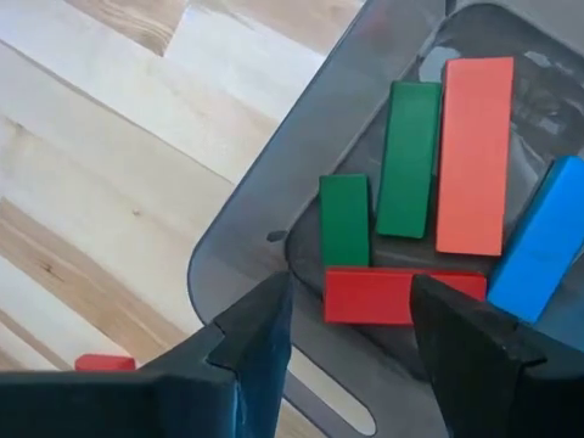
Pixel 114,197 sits 10 inches from the camera.
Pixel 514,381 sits 2 inches from the camera.
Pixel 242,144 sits 9 inches from the camera.
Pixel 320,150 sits 9 inches from the camera.
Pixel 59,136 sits 11 inches from the camera.
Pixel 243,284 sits 9 inches from the camera.
